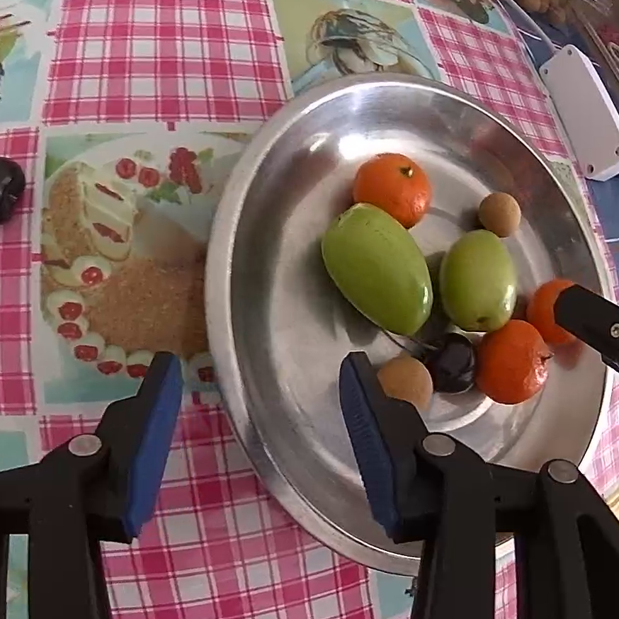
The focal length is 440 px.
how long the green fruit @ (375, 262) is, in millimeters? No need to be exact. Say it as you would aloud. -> Fifty-three millimetres.
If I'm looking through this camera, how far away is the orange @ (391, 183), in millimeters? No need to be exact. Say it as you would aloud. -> One hundred eighty millimetres.
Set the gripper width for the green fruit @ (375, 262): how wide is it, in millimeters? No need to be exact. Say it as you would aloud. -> Thirty-six millimetres.
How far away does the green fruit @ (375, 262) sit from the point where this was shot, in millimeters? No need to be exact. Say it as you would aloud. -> One hundred sixty-three millimetres.
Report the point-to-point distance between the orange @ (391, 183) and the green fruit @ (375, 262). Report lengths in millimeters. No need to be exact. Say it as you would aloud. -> Forty millimetres.
